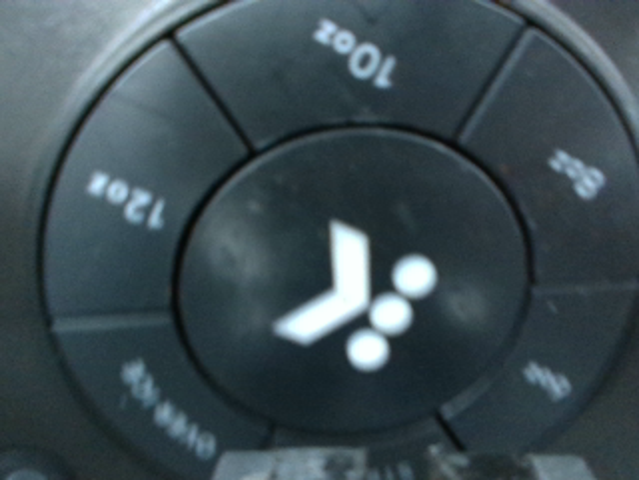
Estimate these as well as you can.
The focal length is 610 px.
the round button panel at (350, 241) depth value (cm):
6.4
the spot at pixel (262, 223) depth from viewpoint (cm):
6.2
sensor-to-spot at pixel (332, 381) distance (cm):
7.1
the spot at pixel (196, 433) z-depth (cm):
7.2
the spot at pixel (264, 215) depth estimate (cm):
6.2
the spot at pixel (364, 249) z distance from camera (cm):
6.5
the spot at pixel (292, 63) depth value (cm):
5.6
